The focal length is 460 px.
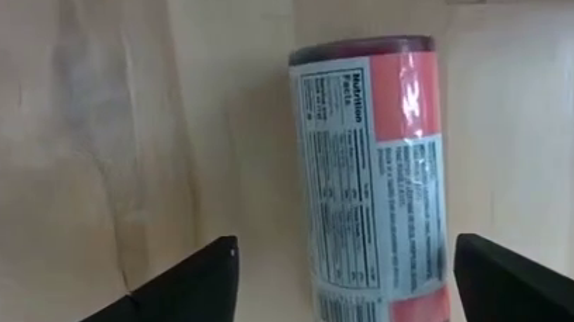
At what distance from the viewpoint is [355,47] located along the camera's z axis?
100mm

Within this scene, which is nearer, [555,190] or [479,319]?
[479,319]

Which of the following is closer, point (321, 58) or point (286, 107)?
point (321, 58)

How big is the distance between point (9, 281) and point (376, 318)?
0.098 meters

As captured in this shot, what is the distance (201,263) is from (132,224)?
0.048 m

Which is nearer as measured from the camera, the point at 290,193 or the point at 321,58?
the point at 321,58

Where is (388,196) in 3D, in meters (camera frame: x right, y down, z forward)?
(0.023, 0.008, 0.101)

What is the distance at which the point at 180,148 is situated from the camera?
0.129 m

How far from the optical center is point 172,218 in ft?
0.428

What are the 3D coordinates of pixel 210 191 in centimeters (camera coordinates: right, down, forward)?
(-2.2, 0.9, 13.1)

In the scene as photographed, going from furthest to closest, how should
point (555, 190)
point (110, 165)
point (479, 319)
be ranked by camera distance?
point (555, 190)
point (110, 165)
point (479, 319)

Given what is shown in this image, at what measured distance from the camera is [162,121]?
12.7 cm

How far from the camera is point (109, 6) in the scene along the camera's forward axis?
12.2 cm

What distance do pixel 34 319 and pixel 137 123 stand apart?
62 millimetres

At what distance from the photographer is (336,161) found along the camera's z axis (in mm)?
104

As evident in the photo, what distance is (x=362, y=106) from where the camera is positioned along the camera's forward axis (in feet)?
0.328

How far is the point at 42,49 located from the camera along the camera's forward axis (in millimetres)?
121

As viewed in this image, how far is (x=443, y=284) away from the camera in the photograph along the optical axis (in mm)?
107

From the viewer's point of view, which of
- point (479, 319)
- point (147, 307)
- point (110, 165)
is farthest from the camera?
point (110, 165)

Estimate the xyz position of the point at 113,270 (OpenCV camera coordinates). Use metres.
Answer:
(-0.049, 0.031, 0.130)

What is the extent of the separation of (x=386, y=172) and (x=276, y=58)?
1.94 inches

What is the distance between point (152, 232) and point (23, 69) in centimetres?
5.3
